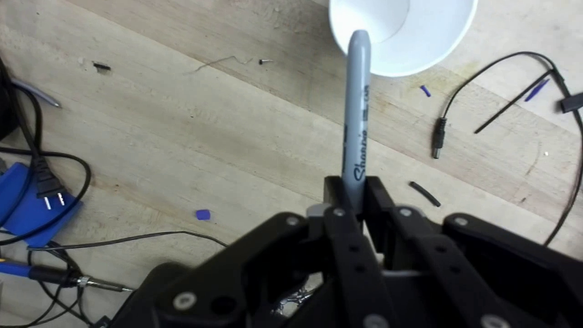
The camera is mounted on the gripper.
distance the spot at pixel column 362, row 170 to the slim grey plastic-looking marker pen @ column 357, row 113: 2.7 centimeters.
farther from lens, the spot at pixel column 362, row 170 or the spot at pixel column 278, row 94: The spot at pixel column 278, row 94.
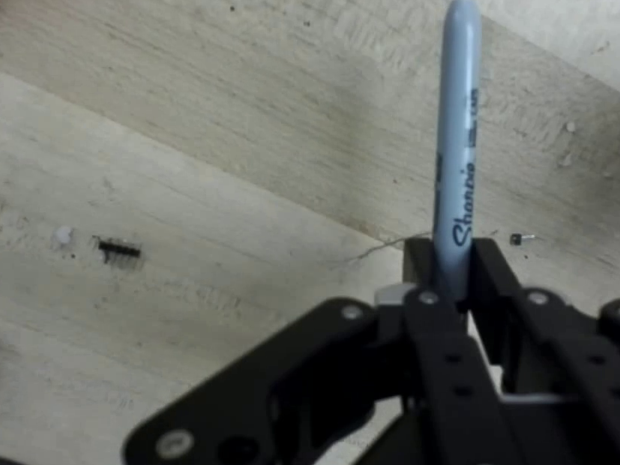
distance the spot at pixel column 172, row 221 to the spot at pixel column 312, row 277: 5.9 centimeters.
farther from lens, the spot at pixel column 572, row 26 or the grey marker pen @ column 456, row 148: The spot at pixel column 572, row 26.
